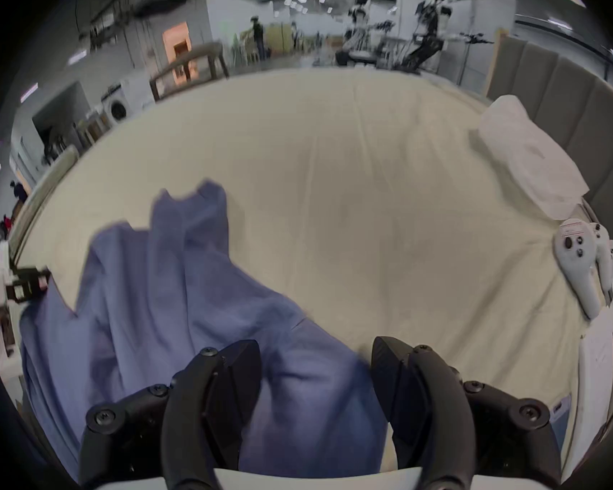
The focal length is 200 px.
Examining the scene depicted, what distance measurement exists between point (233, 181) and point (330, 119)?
0.506ft

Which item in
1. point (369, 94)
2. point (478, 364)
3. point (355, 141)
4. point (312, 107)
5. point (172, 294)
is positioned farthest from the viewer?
point (369, 94)

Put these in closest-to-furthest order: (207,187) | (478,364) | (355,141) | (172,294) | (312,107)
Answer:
(478,364) < (172,294) < (207,187) < (355,141) < (312,107)

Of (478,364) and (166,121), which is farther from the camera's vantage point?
(166,121)

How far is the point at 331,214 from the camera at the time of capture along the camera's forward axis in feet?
0.490

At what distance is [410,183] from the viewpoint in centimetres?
16.5

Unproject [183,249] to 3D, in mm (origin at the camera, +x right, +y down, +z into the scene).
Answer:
(-97, 3, 143)

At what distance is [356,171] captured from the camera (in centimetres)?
17.4

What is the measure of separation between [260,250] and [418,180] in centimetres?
15.3

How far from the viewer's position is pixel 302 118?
242 millimetres

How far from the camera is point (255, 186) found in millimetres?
171

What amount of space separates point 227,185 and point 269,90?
298 millimetres

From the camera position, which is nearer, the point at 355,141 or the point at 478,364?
the point at 478,364

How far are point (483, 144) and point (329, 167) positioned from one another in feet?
0.908

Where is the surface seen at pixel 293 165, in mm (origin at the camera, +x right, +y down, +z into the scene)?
(-12, -75, 184)

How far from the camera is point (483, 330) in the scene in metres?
0.093

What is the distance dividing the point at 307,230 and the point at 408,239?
0.073 m

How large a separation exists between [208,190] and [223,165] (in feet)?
0.141

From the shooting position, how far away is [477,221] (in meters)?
0.139

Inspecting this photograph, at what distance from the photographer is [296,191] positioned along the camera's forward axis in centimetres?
16.5

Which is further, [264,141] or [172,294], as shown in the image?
[264,141]

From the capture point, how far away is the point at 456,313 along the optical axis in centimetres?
10.3

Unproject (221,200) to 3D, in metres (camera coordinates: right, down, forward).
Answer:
(-0.071, -0.037, 0.159)
